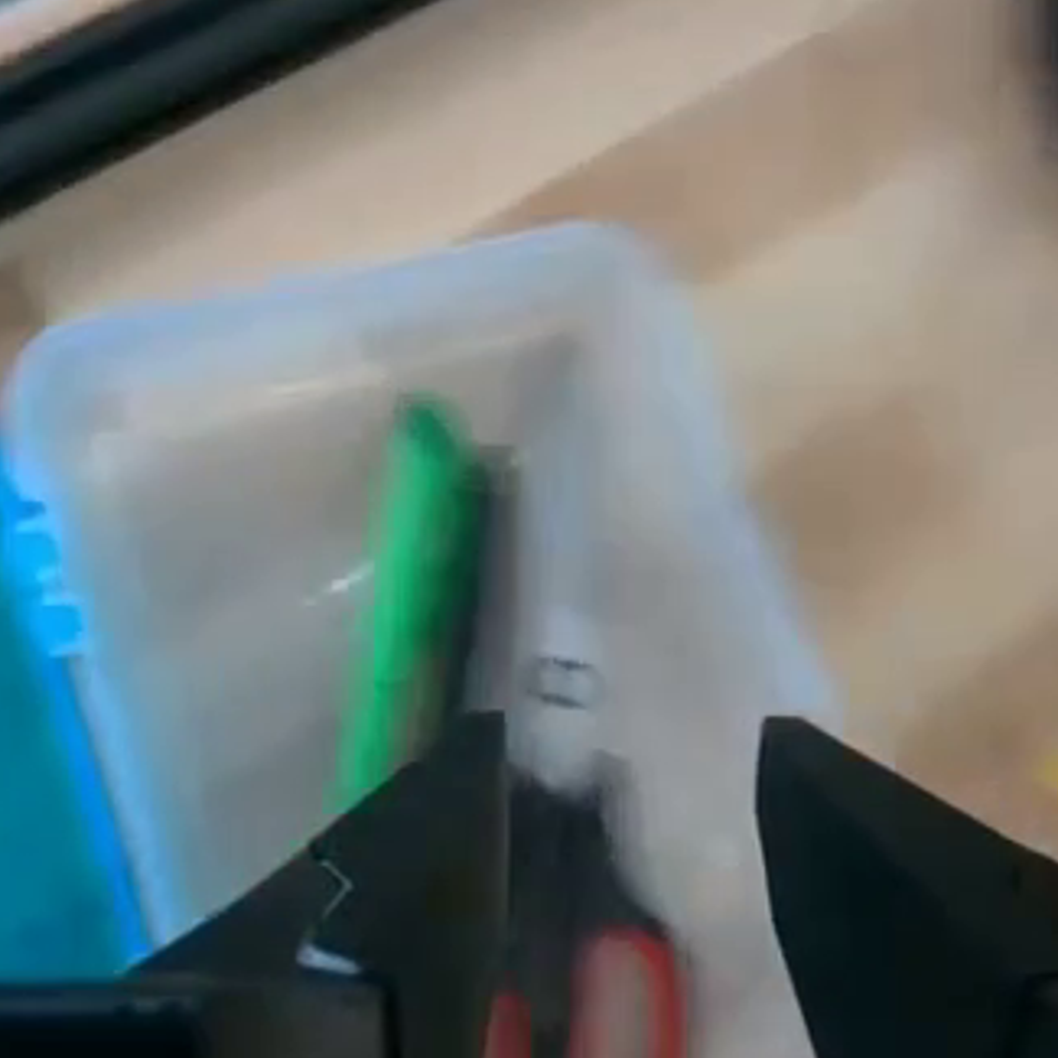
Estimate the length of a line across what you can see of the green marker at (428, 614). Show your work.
Actual size: about 2.1 cm
Opposite edges: (373, 605), (469, 622)
Size in pixels = sqrt((469 - 373)^2 + (622 - 605)^2) = 97 px
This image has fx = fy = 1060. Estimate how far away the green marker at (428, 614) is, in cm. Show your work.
Distance = focal length * actual size / size in pixels = 1060 * 2.1 / 97 = 22.9 cm
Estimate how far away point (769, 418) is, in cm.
26.4
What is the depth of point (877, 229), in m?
0.279
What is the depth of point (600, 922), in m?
0.225
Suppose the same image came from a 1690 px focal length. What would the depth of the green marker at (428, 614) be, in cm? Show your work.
Distance = focal length * actual size / size in pixels = 1690 * 2.1 / 97 = 36.6 cm
